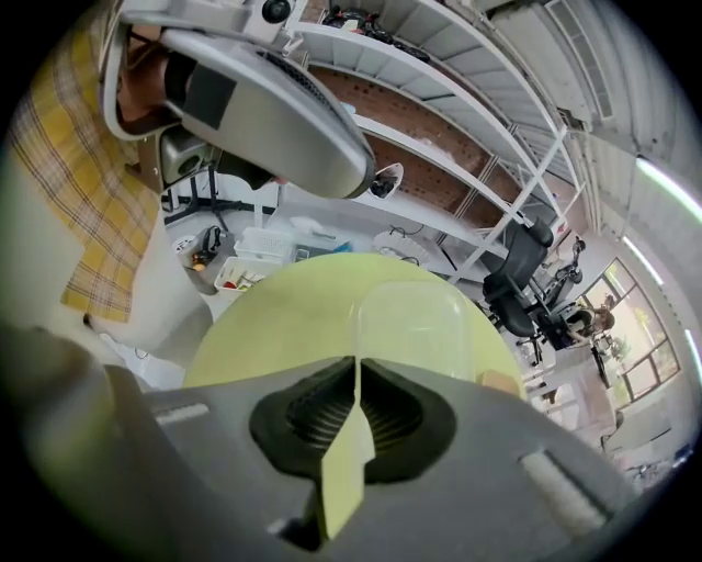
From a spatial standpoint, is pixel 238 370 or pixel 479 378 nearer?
pixel 238 370

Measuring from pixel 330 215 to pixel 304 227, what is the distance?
46.7cm

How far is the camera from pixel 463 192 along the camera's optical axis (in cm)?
161.8

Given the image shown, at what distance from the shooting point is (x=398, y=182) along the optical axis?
1038 mm

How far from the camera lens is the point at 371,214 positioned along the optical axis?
1.794 meters

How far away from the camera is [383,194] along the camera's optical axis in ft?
3.552

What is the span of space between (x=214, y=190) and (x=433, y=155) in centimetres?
175.5

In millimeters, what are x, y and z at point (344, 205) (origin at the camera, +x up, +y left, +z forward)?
(752, 100, 1691)

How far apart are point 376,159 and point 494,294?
158.7 cm

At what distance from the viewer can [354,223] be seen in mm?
1663

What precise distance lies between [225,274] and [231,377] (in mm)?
955

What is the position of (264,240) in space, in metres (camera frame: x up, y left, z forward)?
(0.252, 0.641, 1.091)

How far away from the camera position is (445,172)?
146.9 cm

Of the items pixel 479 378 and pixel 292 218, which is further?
pixel 292 218

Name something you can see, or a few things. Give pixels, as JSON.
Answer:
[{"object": "clear plastic container", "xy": [422, 330]}]

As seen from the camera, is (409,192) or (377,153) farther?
(409,192)

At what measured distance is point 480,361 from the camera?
26.2 cm

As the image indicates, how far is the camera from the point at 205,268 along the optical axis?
71.1 centimetres
